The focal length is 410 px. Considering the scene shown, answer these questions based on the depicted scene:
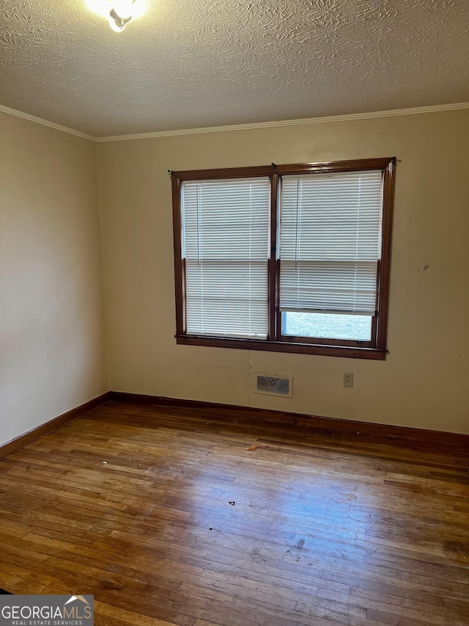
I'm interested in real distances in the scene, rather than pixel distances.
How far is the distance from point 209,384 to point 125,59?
2.71m

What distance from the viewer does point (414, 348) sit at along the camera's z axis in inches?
130

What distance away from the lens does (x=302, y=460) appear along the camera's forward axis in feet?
10.1

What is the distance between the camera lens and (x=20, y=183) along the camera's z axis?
10.4ft

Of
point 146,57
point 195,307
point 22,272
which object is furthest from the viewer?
point 195,307

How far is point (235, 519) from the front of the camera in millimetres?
2381

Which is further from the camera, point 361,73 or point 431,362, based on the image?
point 431,362

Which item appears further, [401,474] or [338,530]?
[401,474]

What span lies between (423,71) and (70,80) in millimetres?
2123

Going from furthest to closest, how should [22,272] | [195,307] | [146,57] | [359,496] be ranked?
[195,307] > [22,272] > [359,496] > [146,57]

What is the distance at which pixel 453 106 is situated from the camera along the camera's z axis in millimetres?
2953

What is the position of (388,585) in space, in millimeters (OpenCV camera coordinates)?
(724, 1282, 1914)

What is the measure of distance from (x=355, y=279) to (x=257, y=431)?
1554 millimetres

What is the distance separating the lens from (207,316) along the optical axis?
3885mm

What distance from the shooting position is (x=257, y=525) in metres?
2.33

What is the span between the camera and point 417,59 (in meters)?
2.22

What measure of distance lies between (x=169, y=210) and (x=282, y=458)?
2.39 m

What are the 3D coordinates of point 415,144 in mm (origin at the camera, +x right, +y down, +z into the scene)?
(1384, -1286, 3098)

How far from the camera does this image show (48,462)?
303 centimetres

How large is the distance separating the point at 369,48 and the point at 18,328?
3.04 metres

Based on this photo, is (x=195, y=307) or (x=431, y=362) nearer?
(x=431, y=362)

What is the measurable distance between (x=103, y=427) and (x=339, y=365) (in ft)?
7.14

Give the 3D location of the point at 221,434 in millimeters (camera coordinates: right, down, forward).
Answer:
(-111, 1048, 3498)
